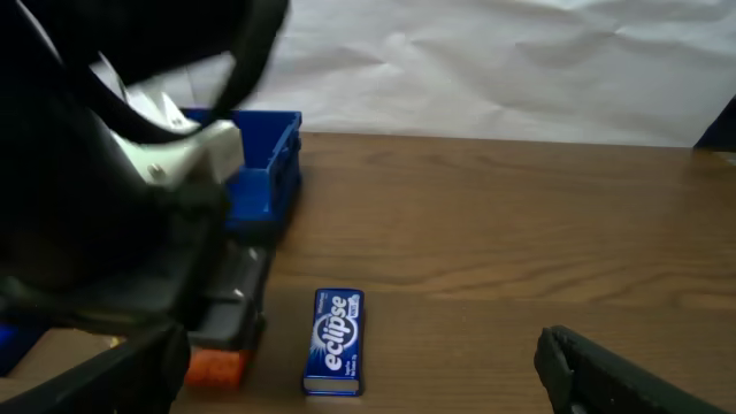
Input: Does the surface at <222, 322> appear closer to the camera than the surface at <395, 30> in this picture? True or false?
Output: true
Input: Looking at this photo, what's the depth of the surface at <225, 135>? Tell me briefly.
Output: Estimated at 21.3 cm.
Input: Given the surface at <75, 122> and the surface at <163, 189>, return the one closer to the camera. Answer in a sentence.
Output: The surface at <75, 122> is closest.
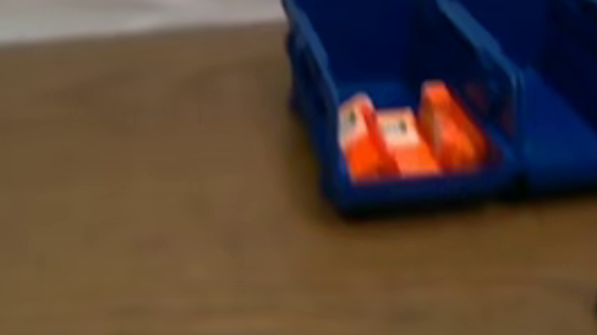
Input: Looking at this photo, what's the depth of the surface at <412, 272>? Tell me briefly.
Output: Estimated at 38.4 cm.
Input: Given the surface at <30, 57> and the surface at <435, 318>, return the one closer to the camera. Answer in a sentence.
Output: The surface at <435, 318> is closest.
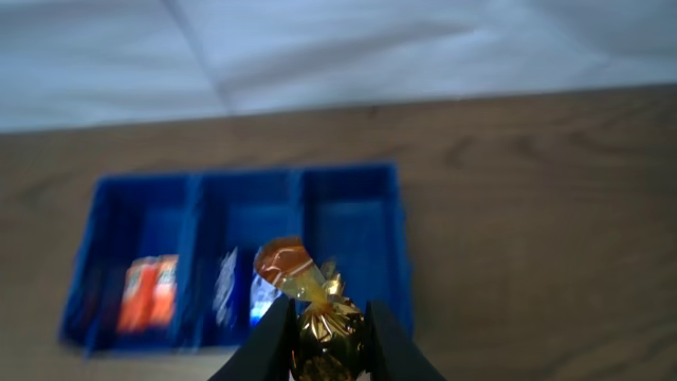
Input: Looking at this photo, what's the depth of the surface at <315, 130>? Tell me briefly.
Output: Estimated at 45.7 cm.
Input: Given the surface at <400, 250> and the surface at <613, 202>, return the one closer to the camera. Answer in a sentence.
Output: The surface at <400, 250> is closest.
